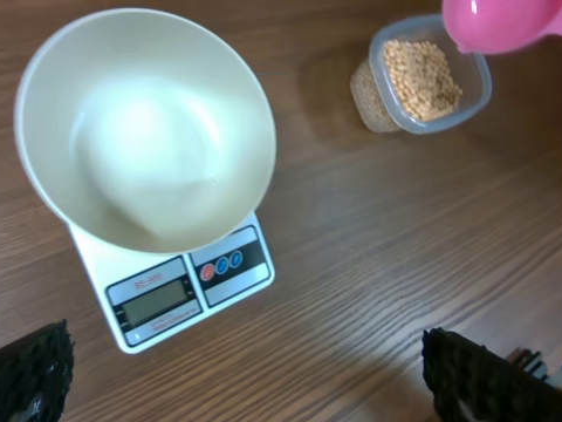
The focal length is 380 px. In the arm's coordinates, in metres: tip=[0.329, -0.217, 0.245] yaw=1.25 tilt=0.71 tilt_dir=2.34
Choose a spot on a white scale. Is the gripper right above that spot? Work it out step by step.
White scale: at (160, 292)
Where the gripper would land: (150, 295)
Error right in the picture ≈ 0.009 m
Error up in the picture ≈ 0.002 m
Picture right, in the arm's axes = (cos(yaw), sin(yaw)) = (cos(1.25), sin(1.25)) = (0.315, 0.949)
Picture up, in the arm's axes = (-sin(yaw), cos(yaw)) = (-0.949, 0.315)
Move = error right · picture right + error up · picture up = 0.009 · (0.315, 0.949) + 0.002 · (-0.949, 0.315) = (0.001, 0.009) m
Target = tip + move = (0.329, -0.217) + (0.001, 0.009) = (0.330, -0.208) m
Length of the move = √(0.001² + 0.009²) = 0.009 m
Lined up (within 0.02 m)? 0.009 < 0.02, so yes
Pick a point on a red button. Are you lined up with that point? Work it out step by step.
Red button: at (207, 270)
Where the gripper would land: (150, 295)
Error right in the picture ≈ 0.049 m
Error up in the picture ≈ 0.021 m
Picture right, in the arm's axes = (cos(yaw), sin(yaw)) = (cos(1.25), sin(1.25)) = (0.315, 0.949)
Picture up, in the arm's axes = (-sin(yaw), cos(yaw)) = (-0.949, 0.315)
Move = error right · picture right + error up · picture up = 0.049 · (0.315, 0.949) + 0.021 · (-0.949, 0.315) = (-0.004, 0.053) m
Target = tip + move = (0.329, -0.217) + (-0.004, 0.053) = (0.325, -0.164) m
Length of the move = √((-0.004)² + 0.053²) = 0.053 m
Lined up (within 0.02 m)? 0.053 ≥ 0.02, so no
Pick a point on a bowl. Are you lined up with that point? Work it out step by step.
Bowl: at (145, 122)
Where the gripper would land: (150, 295)
Error right in the picture ≈ -0.013 m
Error up in the picture ≈ 0.139 m
Picture right, in the arm's axes = (cos(yaw), sin(yaw)) = (cos(1.25), sin(1.25)) = (0.315, 0.949)
Picture up, in the arm's axes = (-sin(yaw), cos(yaw)) = (-0.949, 0.315)
Move = error right · picture right + error up · picture up = -0.013 · (0.315, 0.949) + 0.139 · (-0.949, 0.315) = (-0.136, 0.031) m
Target = tip + move = (0.329, -0.217) + (-0.136, 0.031) = (0.193, -0.186) m
Length of the move = √((-0.136)² + 0.031²) = 0.139 m
Lined up (within 0.02 m)? 0.139 ≥ 0.02, so no
